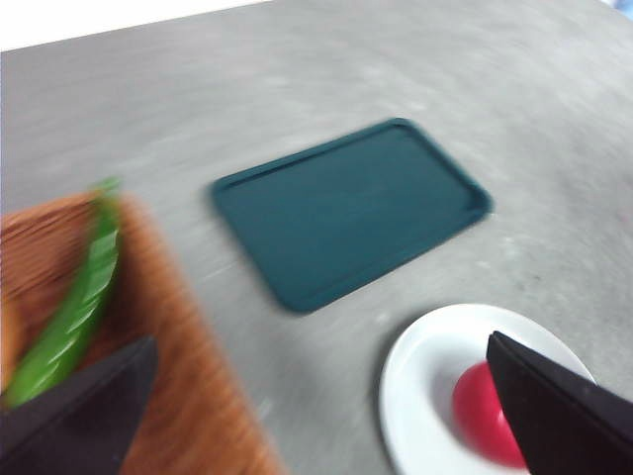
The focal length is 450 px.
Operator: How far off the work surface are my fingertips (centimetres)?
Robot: 23 centimetres
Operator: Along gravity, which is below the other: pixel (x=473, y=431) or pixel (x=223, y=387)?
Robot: Pixel (x=473, y=431)
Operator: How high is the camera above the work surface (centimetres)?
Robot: 34 centimetres
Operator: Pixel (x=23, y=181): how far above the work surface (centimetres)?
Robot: 0 centimetres
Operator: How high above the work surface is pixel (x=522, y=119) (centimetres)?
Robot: 0 centimetres
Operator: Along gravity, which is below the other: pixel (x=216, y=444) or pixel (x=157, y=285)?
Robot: Pixel (x=216, y=444)
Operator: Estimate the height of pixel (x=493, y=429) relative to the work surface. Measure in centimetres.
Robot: 5 centimetres
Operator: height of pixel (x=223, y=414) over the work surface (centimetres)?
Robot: 5 centimetres
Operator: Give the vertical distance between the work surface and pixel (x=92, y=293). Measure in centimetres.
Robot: 4 centimetres
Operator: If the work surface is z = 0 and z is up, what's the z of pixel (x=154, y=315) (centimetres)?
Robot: 3 centimetres
